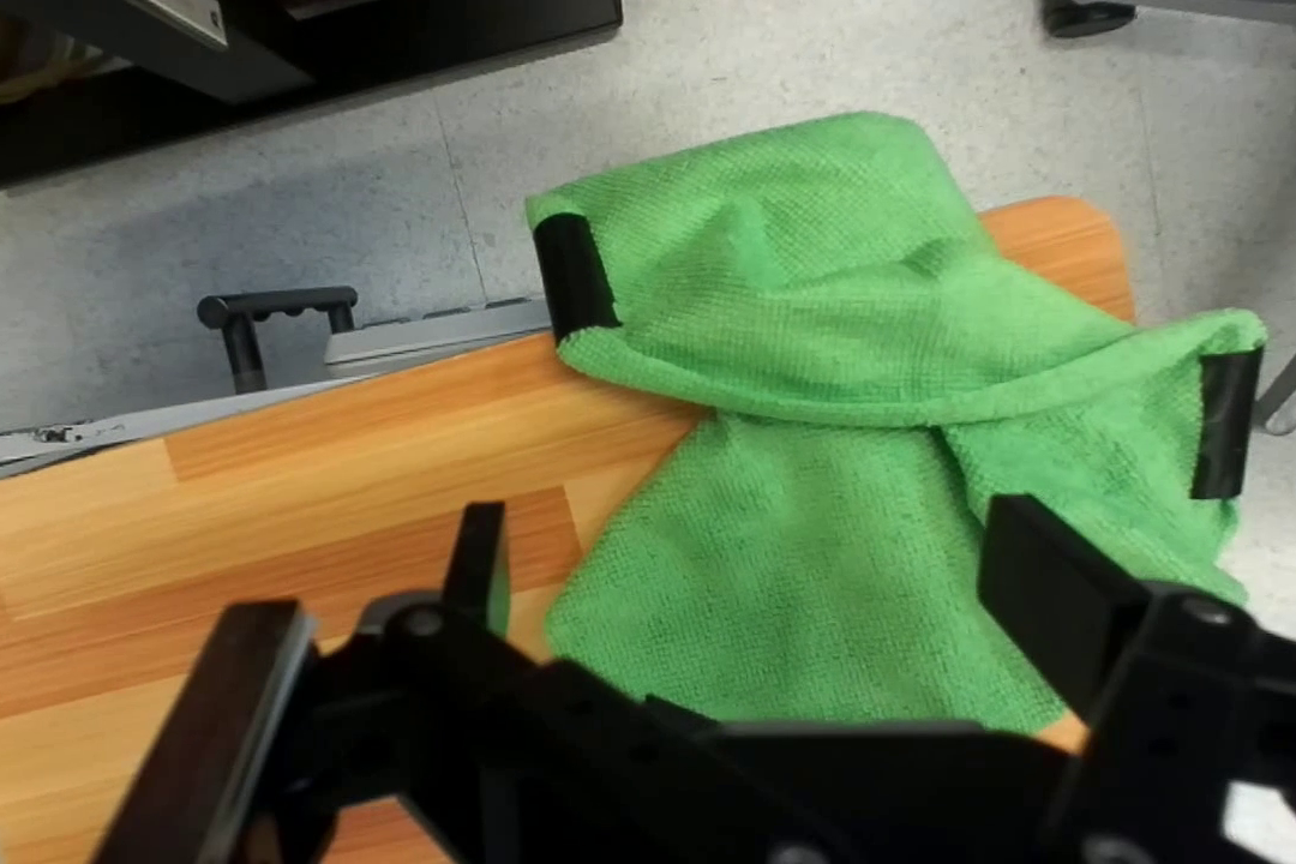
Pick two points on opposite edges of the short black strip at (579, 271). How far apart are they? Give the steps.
Real span ≈ 2.0 cm
Endpoints: (542, 281), (604, 266)
Apparent span = √((604 - 542)² + (281 - 266)²) = 64 px
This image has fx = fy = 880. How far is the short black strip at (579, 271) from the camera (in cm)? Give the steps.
Distance from the camera = focal length × real span / apparent span = 880 × 2.0 / 64 = 27.5 cm
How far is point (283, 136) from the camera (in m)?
0.834
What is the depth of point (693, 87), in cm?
81.8
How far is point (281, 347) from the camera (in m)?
0.877
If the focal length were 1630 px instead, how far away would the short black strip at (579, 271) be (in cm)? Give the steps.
Distance from the camera = focal length × real span / apparent span = 1630 × 2.0 / 64 = 50.9 cm
